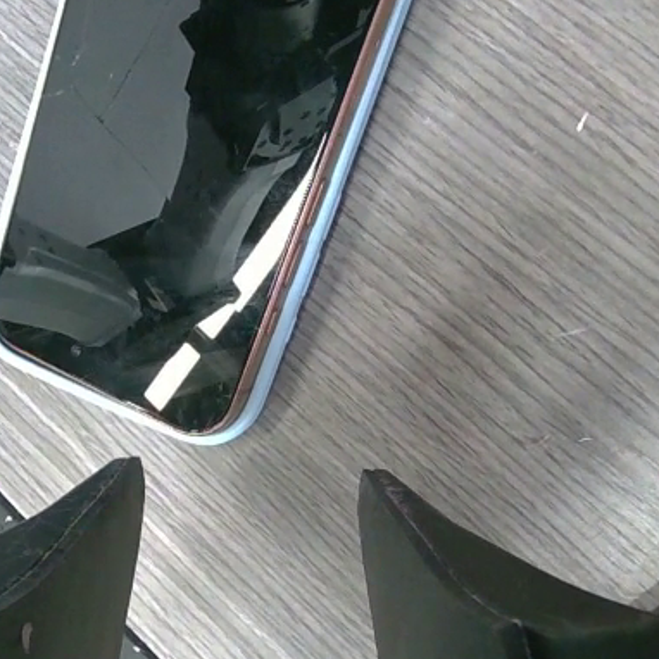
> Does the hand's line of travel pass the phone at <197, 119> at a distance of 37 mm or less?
no
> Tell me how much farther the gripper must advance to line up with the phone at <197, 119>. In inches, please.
approx. 2.6 in
